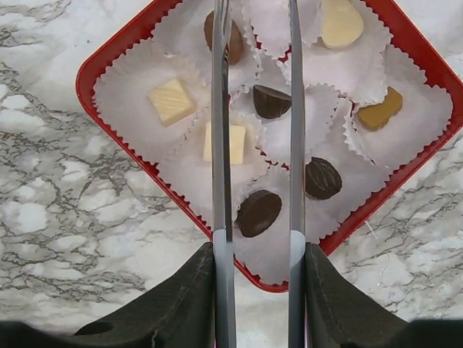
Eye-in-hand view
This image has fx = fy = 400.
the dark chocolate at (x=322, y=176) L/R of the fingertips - Right.
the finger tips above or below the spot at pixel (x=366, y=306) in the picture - Above.
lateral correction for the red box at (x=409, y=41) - Right: 0.093 meters.
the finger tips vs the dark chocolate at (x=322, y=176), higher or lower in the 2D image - Lower.
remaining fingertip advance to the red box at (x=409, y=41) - 0.167 meters.
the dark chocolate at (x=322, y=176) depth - 0.281 meters.
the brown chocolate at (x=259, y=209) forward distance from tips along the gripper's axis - 0.092 meters.
